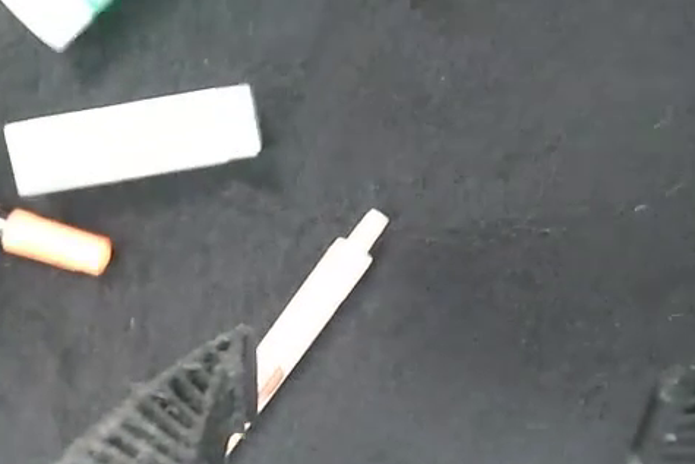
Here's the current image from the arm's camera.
Question: Which vertical edge of the frame is not the closest one to the orange marker at (24,233), left or right?
1: right
2: left
Answer: 1

Question: Which of the eraser at (209,126) or the orange marker at (24,233) would a wiper moving upward from the image's bottom border reach sooner?
1: the orange marker
2: the eraser
Answer: 1

Question: Coming at the eraser at (209,126) from the same side as the orange marker at (24,233): is that the left or right in the camera image?
1: right
2: left
Answer: 2

Question: After a horizontal flip (left swapped with right), which half of the image would the eraser at (209,126) be in, right or left?
1: left
2: right
Answer: 2

